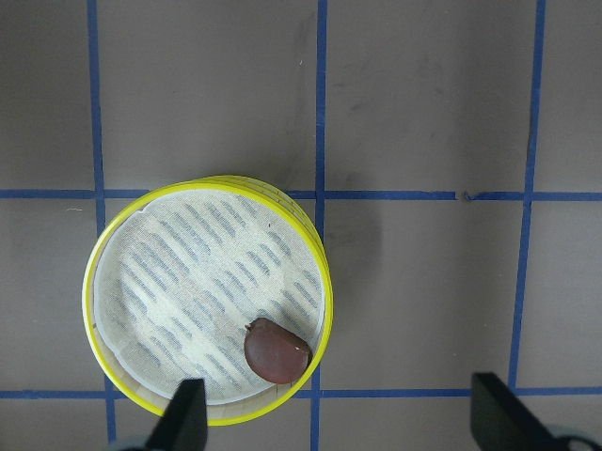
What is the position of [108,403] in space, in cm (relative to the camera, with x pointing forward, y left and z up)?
(51.7, 23.6, -21.6)

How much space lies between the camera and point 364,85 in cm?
47.4

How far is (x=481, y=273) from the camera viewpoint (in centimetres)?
50.7

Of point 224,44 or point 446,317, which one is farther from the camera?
point 446,317

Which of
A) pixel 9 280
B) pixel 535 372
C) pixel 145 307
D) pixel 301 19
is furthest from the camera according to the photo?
pixel 535 372

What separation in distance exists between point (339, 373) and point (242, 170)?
0.27 meters

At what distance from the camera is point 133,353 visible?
1.348 feet

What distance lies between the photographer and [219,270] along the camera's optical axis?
1.343 ft

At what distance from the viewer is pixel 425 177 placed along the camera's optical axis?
490 mm

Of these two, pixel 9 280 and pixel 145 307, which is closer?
pixel 145 307

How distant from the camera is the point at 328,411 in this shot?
1.726 feet

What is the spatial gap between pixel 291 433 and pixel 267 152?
33.9 centimetres

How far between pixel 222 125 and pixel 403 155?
202 mm

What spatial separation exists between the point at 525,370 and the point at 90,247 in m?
0.53

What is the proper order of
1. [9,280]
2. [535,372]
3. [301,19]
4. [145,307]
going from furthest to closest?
1. [535,372]
2. [9,280]
3. [301,19]
4. [145,307]

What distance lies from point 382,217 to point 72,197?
347mm

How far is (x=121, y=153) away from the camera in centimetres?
47.7

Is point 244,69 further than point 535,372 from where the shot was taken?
No

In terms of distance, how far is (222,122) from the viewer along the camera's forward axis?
47.5 centimetres

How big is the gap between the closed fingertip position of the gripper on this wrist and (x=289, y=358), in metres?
0.24

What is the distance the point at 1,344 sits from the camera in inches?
19.79

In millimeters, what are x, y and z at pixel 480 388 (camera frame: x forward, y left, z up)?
(138, -55, -53)

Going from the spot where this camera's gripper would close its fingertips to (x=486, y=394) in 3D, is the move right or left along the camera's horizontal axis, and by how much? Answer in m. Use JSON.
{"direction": "right", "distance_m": 0.044}

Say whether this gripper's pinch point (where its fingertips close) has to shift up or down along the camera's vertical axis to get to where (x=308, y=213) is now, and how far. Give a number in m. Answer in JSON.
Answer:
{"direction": "up", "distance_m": 0.070}

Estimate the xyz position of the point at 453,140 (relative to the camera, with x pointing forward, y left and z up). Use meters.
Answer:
(0.485, -0.164, 0.092)

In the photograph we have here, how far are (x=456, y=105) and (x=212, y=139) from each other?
0.27 meters

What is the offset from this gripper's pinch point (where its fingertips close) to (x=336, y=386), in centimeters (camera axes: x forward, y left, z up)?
(36.3, -2.5, -13.7)
